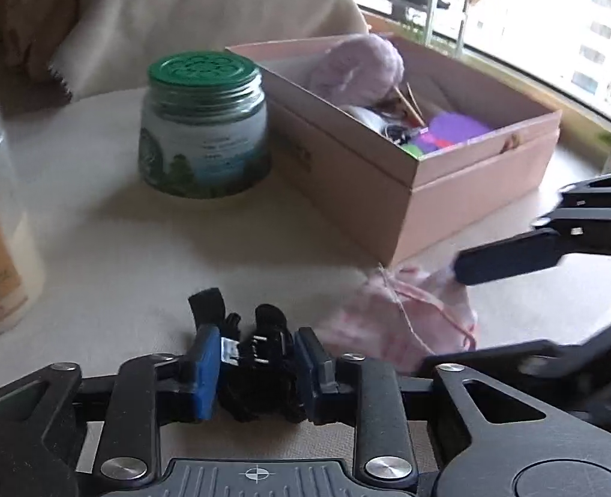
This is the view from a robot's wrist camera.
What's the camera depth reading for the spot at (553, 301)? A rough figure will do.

25 cm.

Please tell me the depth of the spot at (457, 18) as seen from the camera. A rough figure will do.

205 cm.

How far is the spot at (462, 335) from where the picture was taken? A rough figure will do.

19 cm.

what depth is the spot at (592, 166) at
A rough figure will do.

167 cm.

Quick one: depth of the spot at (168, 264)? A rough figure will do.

23 cm.

